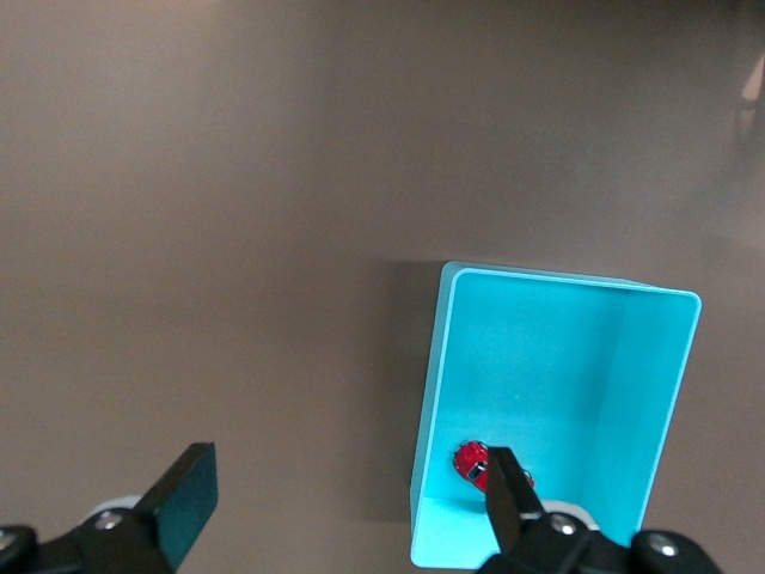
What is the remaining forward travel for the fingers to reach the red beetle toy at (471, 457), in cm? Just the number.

37.0

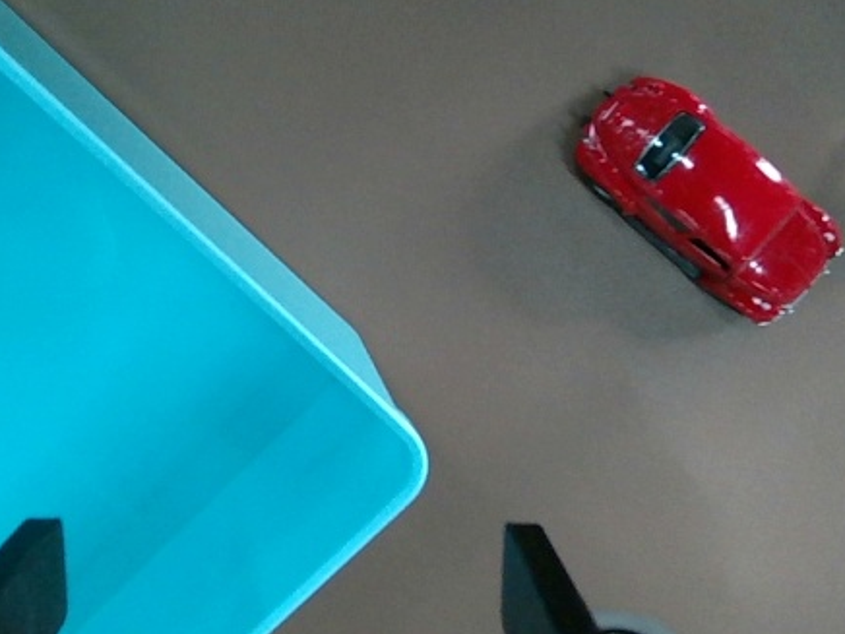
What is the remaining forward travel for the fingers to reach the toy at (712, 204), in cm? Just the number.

10.3

